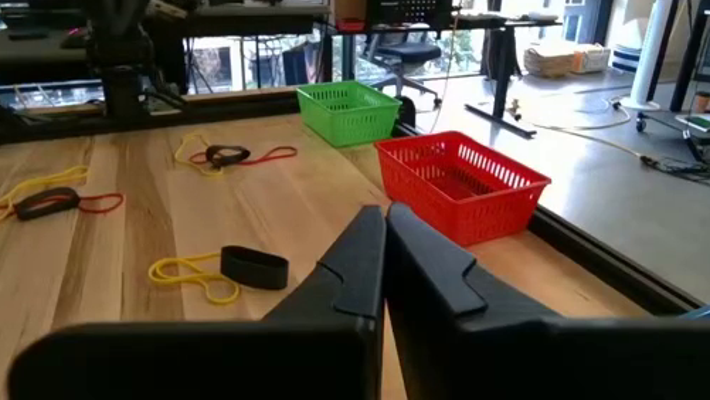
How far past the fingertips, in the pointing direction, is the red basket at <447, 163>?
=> 39.6 centimetres
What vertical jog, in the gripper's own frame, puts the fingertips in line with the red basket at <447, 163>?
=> Down 15.1 centimetres
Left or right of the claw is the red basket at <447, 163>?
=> Right
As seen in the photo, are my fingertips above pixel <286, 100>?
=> No
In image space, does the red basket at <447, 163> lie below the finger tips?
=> No
